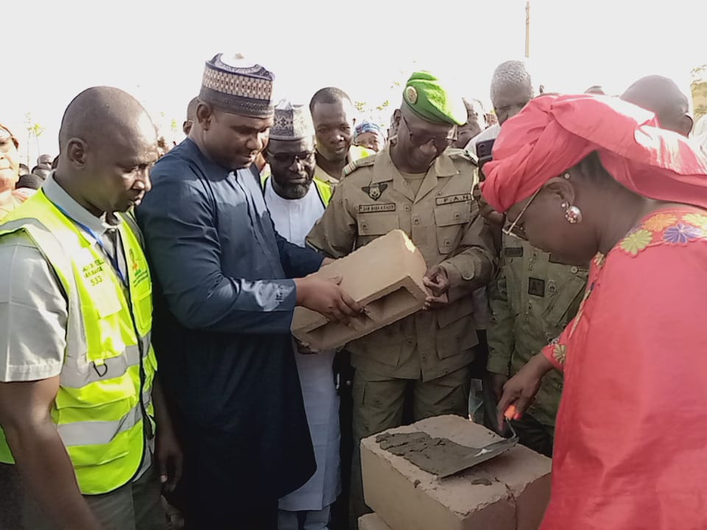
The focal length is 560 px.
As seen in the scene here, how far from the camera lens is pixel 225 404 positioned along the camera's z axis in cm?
232

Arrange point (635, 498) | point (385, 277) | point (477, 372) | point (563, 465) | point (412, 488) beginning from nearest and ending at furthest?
point (635, 498), point (563, 465), point (412, 488), point (385, 277), point (477, 372)

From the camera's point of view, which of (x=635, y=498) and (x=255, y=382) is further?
(x=255, y=382)

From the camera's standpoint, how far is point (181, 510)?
2523 millimetres

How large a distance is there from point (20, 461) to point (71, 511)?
20 cm

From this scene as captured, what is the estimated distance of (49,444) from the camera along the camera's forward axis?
4.89 ft

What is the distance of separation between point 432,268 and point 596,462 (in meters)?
1.43

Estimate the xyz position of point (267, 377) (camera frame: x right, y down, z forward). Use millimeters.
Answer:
(-367, 484, 2416)

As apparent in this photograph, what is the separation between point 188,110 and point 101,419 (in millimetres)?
3054

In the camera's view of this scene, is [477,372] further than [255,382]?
Yes

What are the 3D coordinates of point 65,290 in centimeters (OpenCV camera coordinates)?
(-79, 7, 155)

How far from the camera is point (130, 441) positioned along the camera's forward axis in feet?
6.04

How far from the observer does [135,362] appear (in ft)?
6.12

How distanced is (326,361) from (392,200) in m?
0.87

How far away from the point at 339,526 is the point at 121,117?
8.32 ft

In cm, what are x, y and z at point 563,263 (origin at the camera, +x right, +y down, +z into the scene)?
(89, 0, 239)

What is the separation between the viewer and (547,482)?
5.89 feet

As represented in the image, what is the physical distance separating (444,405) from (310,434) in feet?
2.23

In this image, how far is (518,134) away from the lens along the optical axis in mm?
1473

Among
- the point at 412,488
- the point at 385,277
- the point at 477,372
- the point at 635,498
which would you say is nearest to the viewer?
the point at 635,498

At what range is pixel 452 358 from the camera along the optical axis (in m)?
2.76

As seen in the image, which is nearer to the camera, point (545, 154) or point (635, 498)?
point (635, 498)

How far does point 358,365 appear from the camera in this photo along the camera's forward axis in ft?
9.37
